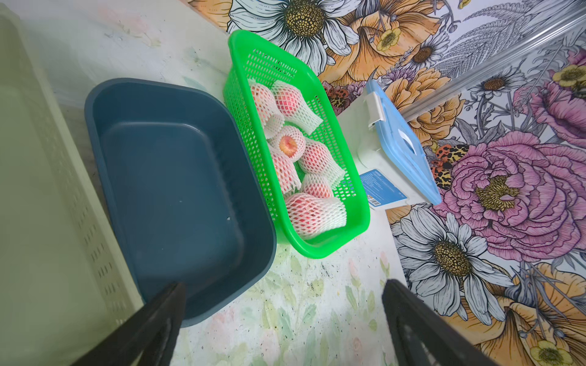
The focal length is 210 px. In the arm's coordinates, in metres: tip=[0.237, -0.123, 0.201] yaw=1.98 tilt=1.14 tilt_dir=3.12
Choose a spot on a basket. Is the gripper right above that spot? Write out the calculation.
Basket: at (261, 62)
Where the gripper would land: (165, 296)
Gap right in the picture ≈ 0.064 m
Gap up in the picture ≈ 0.389 m
Picture right, in the arm's axes = (cos(yaw), sin(yaw)) = (cos(1.98), sin(1.98)) = (-0.398, 0.917)
Picture up, in the arm's axes = (-sin(yaw), cos(yaw)) = (-0.917, -0.398)
Move = gap right × picture right + gap up × picture up = 0.064 × (-0.398, 0.917) + 0.389 × (-0.917, -0.398) = (-0.382, -0.096) m
Target = tip + move = (0.237, -0.123) + (-0.382, -0.096) = (-0.145, -0.219) m
Length of the move = √((-0.382)² + (-0.096)²) = 0.394 m
Lined up (within 0.02 m)? 0.394 ≥ 0.02, so no
